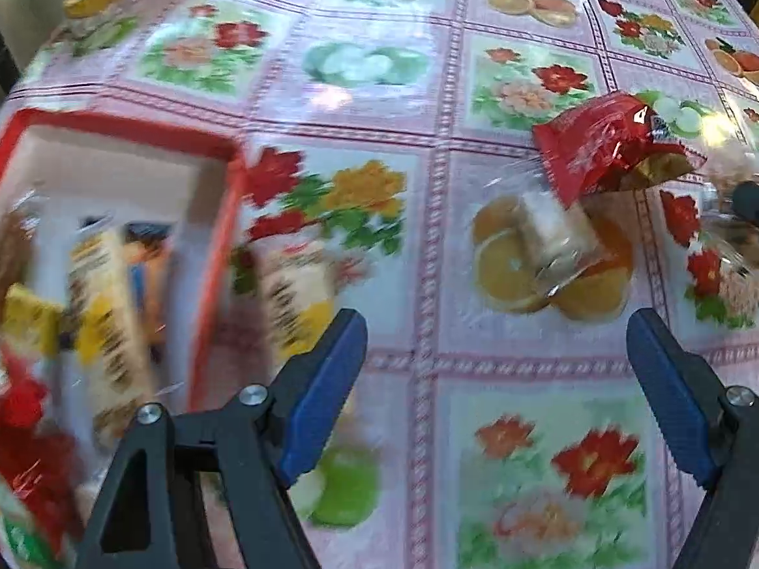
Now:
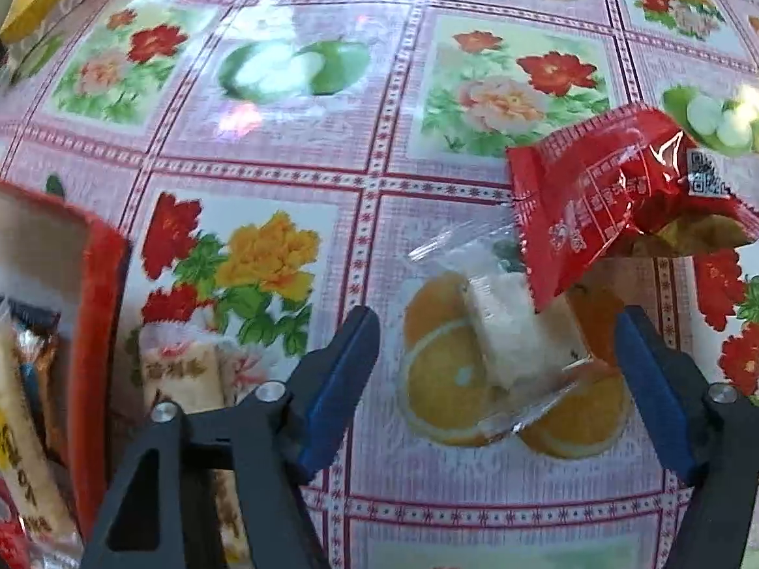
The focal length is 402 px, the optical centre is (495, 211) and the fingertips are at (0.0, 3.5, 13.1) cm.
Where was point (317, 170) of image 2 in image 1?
[399, 133]
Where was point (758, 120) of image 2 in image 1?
[708, 115]
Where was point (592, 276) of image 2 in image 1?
[594, 207]
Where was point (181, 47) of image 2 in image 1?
[264, 40]
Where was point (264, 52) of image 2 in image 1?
[341, 52]
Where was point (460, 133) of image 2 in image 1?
[498, 114]
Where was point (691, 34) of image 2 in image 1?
[657, 53]
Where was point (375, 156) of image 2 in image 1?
[441, 126]
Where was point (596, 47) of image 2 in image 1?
[586, 62]
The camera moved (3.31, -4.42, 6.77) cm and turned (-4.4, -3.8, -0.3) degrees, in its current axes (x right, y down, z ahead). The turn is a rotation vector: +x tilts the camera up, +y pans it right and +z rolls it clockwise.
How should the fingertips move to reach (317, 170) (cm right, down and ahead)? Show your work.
Match in image 1: (399, 133)
Lens distortion: too large to triangulate
Estimated depth ≈ 15.1 cm
Right of the camera ≈ -7.2 cm
Down from the camera ≈ -1.7 cm
Offset = (right, down, depth) - fingertips = (-7.2, -1.7, 15.1) - (0.0, 3.5, 13.1) = (-7.2, -5.2, 2.0) cm
Between the fingers? no
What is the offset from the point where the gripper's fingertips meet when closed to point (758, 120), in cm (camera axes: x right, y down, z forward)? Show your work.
Match in image 1: (708, 115)
Lens distortion: large, but it mostly cancels out here
Corrected for the turn = (708, 115) rotated by (4.4, 3.8, 0.3) degrees = (749, 78)
Shift in y = 78 - 120 = -42 px
Pixels from centre = 78 - 211 = -133 px
Depth = (focal length * move down - pixels from centre * move ahead) / shift = (402 * (-4.42) - (-133) * 6.77) / (-42) = (-1776.84 - (-900.41)) / (-42) = -876.43 / (-42) = 20.9 cm
Right of the camera ≈ 16.5 cm
Down from the camera ≈ -5.8 cm
Offset = (right, down, depth) - fingertips = (16.5, -5.8, 20.9) - (0.0, 3.5, 13.1) = (16.5, -9.3, 7.8) cm
Between the fingers? no
